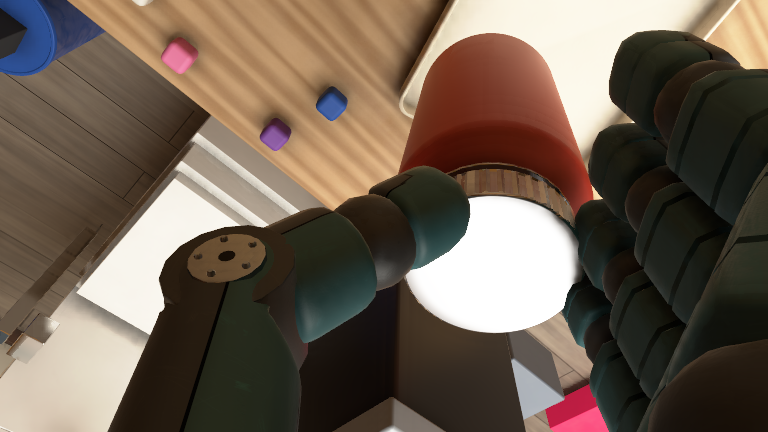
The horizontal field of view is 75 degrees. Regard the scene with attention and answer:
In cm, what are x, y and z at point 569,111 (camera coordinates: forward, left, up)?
(52.6, -19.4, 10.9)

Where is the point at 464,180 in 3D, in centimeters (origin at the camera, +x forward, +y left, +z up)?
(18.3, -2.9, 1.3)

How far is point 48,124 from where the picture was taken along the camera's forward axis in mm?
1452

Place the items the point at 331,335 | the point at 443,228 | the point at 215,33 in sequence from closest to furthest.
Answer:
1. the point at 443,228
2. the point at 331,335
3. the point at 215,33

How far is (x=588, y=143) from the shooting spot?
1.791 ft

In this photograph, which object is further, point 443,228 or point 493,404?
point 493,404

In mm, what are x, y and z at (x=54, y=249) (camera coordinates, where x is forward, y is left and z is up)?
(1719, 1127, -115)

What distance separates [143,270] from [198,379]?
109.5cm

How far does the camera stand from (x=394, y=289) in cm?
26.5

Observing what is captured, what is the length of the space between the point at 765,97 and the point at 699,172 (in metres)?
0.02

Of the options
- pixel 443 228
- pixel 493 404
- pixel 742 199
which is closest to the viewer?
pixel 742 199

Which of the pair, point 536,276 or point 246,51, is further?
point 246,51

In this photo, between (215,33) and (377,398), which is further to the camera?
(215,33)

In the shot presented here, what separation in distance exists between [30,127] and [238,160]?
33.22 inches

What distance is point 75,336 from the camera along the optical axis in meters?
1.10

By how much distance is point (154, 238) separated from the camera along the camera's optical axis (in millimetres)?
1020

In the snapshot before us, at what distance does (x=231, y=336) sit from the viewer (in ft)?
0.33

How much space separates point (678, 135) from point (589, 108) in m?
0.45

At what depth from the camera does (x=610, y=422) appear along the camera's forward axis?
6.06 inches

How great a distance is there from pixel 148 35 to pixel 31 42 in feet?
1.88

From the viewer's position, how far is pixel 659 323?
128mm

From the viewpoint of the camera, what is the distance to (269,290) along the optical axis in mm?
112

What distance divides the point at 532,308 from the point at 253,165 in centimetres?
95.7
